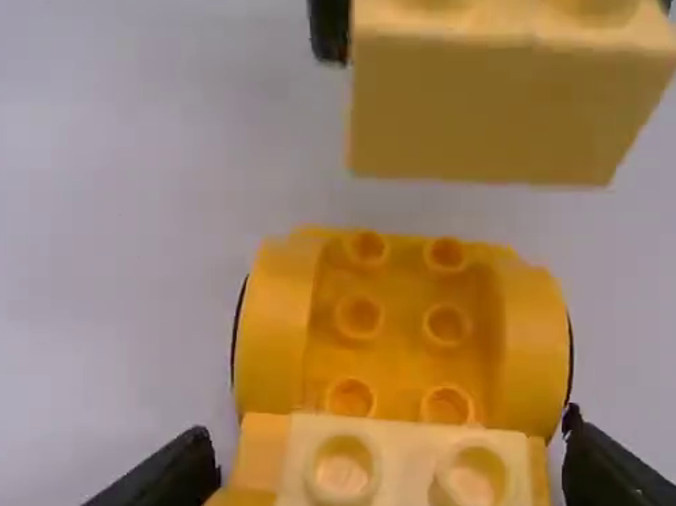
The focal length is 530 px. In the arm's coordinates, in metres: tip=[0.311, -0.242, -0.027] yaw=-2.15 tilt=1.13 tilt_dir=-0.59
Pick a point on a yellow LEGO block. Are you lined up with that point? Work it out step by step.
Yellow LEGO block: pixel (517, 55)
Spot straight below the gripper: (391, 453)
Error right in the picture ≈ 0.011 m
Error up in the picture ≈ 0.014 m
Picture right, in the arm's axes = (cos(yaw), sin(yaw)) = (cos(-2.15), sin(-2.15)) = (-0.547, -0.837)
Picture up, in the arm's axes = (-sin(yaw), cos(yaw)) = (0.837, -0.547)
Move = error right * picture right + error up * picture up = 0.011 * (-0.547, -0.837) + 0.014 * (0.837, -0.547) = (0.006, -0.017) m
New position = tip + move = (0.311, -0.242) + (0.006, -0.017) = (0.317, -0.259) m
Length of the move = sqrt(0.006^2 + (-0.017)^2) = 0.018 m
Lined up (within 0.02 m)? 0.018 < 0.02, so yes
